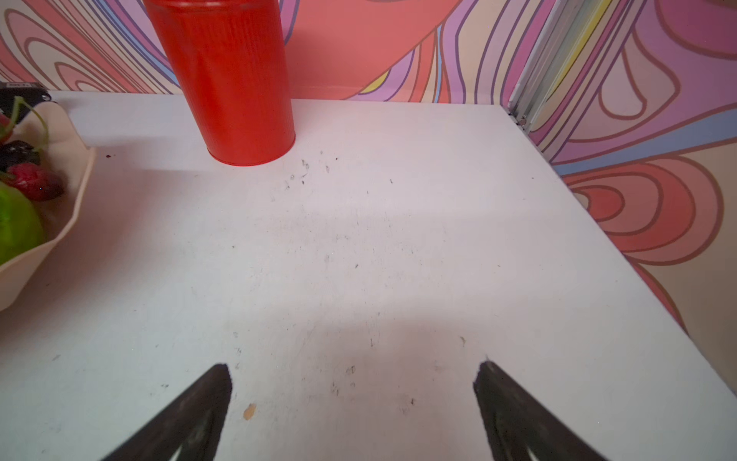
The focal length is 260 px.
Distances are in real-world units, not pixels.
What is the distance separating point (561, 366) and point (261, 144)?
0.317 m

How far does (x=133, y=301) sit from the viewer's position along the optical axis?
19.0cm

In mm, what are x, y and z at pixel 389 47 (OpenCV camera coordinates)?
(52, -255, 387)

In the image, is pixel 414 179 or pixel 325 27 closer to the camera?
pixel 414 179

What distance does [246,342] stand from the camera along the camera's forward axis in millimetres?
177

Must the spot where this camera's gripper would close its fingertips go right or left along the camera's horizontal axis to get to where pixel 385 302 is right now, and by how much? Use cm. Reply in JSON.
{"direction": "right", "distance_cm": 2.5}

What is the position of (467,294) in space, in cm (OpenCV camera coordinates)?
(9.1, 4.9, 20.7)

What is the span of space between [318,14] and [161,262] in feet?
1.167

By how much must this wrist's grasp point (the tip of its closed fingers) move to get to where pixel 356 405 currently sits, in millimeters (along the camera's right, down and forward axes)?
(3, 50, 63)

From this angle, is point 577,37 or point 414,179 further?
point 577,37

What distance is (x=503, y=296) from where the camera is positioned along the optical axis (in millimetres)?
208

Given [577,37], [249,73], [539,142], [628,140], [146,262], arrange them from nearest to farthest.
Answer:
[146,262] → [249,73] → [628,140] → [577,37] → [539,142]

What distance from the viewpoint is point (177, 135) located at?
32.3 centimetres

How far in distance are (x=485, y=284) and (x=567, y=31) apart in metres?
0.378

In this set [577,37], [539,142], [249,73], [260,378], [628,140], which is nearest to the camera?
[260,378]

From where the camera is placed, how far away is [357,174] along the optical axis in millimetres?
293

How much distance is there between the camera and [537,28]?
37.3cm

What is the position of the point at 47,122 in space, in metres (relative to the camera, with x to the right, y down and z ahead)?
(-0.256, -0.084, 0.215)

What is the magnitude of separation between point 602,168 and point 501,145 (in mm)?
120

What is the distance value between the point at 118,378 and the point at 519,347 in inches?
10.42

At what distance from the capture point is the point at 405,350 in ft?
0.587

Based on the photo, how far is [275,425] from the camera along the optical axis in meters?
0.150

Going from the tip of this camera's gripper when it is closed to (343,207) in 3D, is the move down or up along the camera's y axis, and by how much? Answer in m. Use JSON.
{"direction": "up", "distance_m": 0.072}

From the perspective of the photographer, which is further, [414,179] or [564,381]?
[414,179]

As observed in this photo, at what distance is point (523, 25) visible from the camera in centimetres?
37.1

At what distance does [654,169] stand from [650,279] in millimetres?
107

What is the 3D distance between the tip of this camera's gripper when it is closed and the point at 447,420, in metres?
0.101
